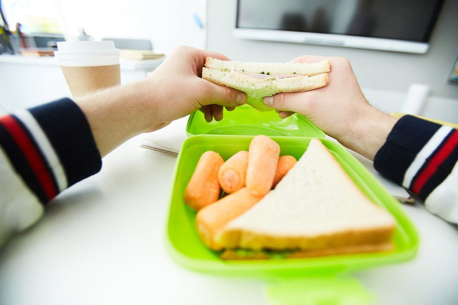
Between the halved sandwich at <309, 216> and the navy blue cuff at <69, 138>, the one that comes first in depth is the halved sandwich.
